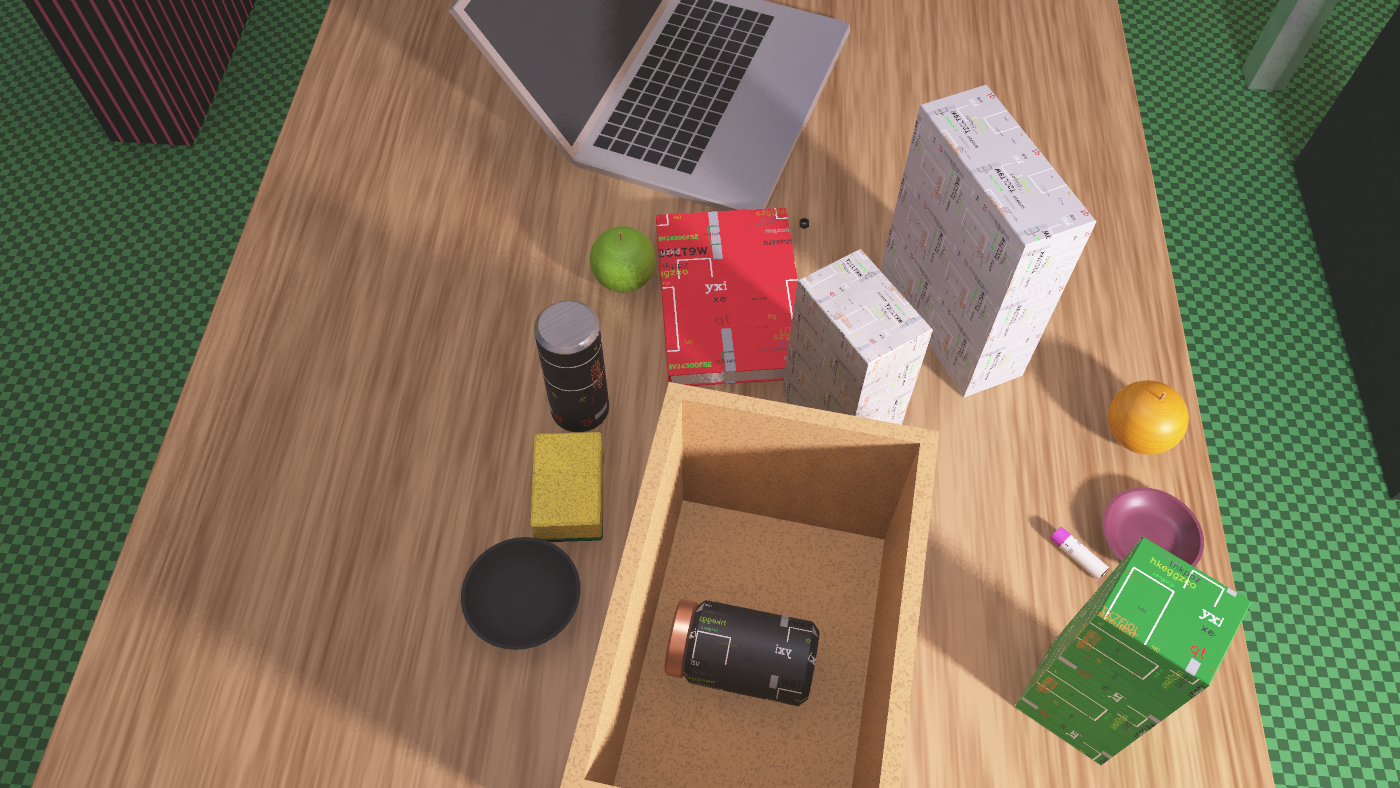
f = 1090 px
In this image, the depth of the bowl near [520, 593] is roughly 89.1 cm.
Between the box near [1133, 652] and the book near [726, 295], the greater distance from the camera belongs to the book.
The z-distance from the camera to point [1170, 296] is 106.3 cm.
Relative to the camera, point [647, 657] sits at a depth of 86.5 cm.
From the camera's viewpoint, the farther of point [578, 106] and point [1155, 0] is point [1155, 0].
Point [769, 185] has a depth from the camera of 111.9 cm.
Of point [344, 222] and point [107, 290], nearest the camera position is point [344, 222].
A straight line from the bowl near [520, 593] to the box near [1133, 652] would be 46.9 cm long.
